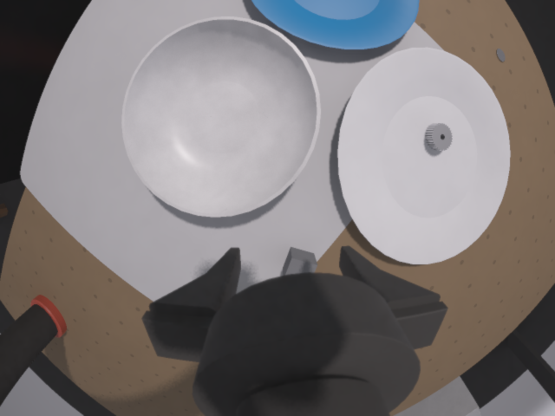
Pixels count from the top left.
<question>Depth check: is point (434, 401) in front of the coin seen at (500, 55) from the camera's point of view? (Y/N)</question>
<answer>N</answer>
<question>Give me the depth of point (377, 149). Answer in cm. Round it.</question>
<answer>23 centimeters</answer>
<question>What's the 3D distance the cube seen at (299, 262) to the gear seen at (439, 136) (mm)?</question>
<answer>191 millimeters</answer>
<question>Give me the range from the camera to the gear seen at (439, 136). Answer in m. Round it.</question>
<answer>0.21 meters</answer>
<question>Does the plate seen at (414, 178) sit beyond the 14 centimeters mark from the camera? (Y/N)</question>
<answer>Y</answer>
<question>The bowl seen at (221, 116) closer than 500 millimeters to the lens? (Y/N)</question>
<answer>Y</answer>
